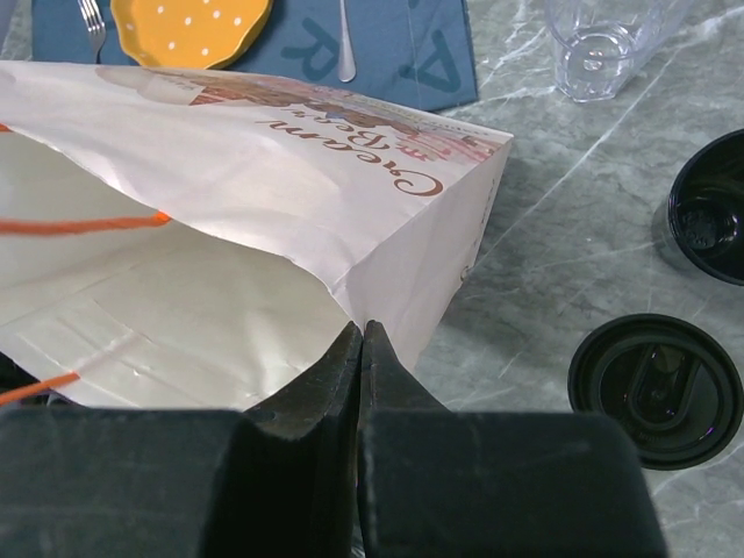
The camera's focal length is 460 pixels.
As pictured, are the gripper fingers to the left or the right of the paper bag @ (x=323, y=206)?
right
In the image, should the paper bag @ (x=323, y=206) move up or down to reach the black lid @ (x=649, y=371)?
down
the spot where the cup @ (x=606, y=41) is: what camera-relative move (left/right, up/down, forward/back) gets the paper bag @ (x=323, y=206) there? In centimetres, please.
right 20.1 cm, then up 16.5 cm, then forward 20.7 cm
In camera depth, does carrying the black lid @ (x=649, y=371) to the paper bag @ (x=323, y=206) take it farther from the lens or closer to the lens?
closer
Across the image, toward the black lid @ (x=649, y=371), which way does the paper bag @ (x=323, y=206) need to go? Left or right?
right
